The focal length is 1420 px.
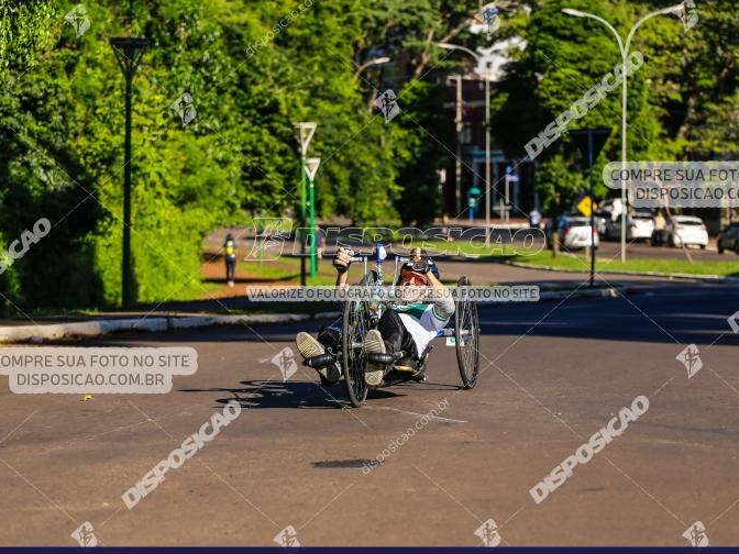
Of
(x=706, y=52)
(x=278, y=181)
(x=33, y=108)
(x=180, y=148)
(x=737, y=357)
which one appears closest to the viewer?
(x=737, y=357)

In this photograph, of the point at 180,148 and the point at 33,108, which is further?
the point at 180,148

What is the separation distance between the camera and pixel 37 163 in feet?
93.0

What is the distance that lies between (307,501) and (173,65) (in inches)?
1180

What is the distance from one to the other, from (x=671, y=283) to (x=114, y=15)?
17.5m

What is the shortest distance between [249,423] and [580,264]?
139 ft

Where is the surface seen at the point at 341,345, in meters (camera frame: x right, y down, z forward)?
(-0.24, 0.58, 12.03)

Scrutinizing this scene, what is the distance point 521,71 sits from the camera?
61.3m

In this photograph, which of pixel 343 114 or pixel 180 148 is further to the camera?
pixel 343 114

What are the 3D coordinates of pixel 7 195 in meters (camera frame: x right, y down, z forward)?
(-7.14, -1.62, 28.05)

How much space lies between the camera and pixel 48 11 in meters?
18.4

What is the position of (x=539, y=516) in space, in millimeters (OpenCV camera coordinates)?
(922, 1298, 7655)

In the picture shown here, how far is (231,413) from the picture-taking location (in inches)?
474

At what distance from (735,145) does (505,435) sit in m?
58.2

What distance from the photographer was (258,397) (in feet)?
43.4

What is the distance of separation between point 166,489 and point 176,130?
1123 inches

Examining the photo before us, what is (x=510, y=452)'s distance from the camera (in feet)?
32.2

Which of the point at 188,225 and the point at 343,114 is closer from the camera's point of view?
the point at 188,225

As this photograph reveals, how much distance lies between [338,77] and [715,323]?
29.6m

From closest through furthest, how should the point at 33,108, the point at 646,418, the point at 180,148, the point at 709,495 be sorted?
the point at 709,495
the point at 646,418
the point at 33,108
the point at 180,148

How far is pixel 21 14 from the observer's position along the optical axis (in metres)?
17.8

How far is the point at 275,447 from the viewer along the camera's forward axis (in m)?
10.1

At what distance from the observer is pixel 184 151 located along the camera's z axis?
118ft
